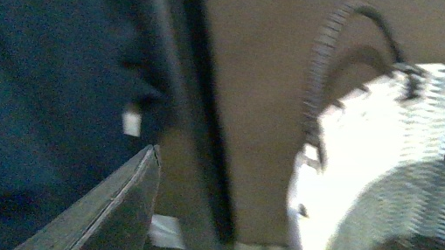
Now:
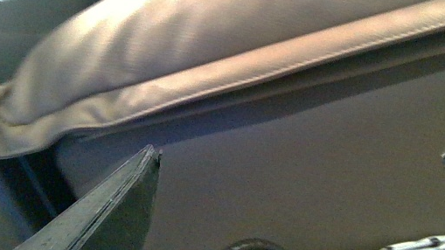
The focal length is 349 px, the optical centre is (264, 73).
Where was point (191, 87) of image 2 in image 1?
out of view
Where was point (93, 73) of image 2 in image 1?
out of view
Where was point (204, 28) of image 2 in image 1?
out of view
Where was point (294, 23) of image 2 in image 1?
out of view
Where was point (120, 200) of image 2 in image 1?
on the gripper
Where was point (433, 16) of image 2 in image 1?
out of view
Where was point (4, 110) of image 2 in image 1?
out of view
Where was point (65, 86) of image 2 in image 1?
out of view
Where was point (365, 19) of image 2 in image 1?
out of view
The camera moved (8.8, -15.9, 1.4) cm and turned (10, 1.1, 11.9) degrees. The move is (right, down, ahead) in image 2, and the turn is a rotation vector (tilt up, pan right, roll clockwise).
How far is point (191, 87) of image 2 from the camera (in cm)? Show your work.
In image 1: out of view, so can't triangulate
Estimated depth: about 26.2 cm
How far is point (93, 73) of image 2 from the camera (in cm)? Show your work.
In image 1: out of view, so can't triangulate
Estimated depth: about 26.8 cm
